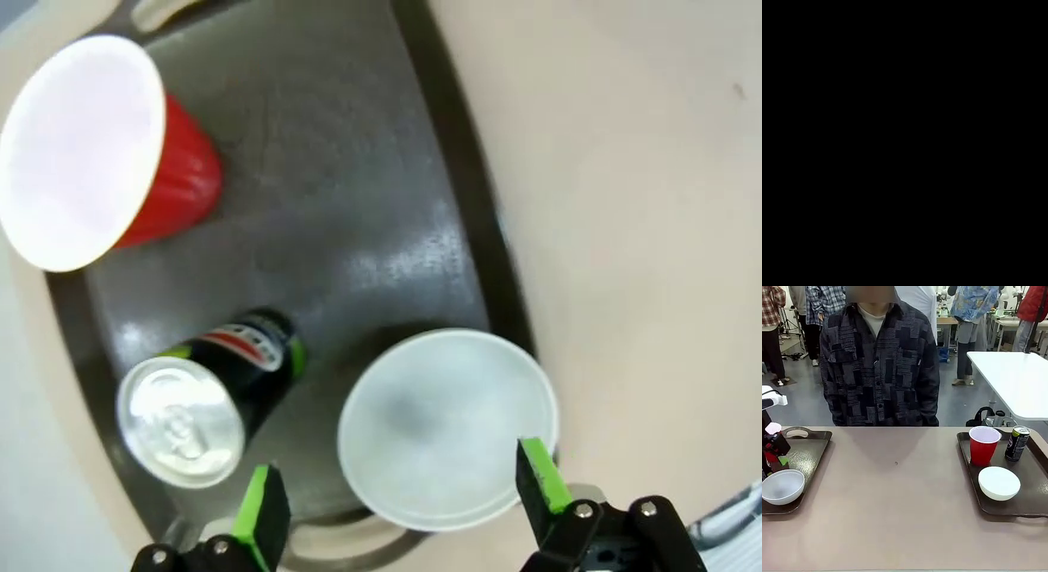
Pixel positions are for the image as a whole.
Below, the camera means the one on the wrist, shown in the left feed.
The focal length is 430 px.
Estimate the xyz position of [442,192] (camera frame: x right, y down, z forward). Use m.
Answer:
(0.036, -0.057, 0.242)

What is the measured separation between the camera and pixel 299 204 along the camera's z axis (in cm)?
24.3

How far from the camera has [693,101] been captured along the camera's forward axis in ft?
0.769

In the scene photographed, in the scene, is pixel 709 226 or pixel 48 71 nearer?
pixel 48 71

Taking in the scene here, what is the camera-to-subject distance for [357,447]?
223 mm

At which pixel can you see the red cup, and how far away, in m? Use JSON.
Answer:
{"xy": [96, 148], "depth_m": 0.134}

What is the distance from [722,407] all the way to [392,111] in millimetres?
335

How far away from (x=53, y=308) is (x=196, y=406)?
176 mm

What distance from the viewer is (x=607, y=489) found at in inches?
10.49

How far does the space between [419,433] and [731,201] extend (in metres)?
0.285

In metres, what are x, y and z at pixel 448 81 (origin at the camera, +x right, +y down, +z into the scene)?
(0.037, -0.117, 0.218)

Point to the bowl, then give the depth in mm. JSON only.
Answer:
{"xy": [447, 427], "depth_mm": 248}

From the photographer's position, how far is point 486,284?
24.5 centimetres

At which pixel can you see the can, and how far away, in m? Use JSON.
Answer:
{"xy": [197, 399], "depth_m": 0.139}

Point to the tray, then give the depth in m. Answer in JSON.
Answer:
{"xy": [346, 215], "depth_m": 0.244}

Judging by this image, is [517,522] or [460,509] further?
[517,522]

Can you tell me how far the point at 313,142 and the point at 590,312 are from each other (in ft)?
0.652

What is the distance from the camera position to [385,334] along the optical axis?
0.252 metres

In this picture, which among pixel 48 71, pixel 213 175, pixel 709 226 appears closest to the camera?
pixel 48 71

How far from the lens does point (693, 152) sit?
23.9 centimetres

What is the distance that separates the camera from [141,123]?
0.435ft
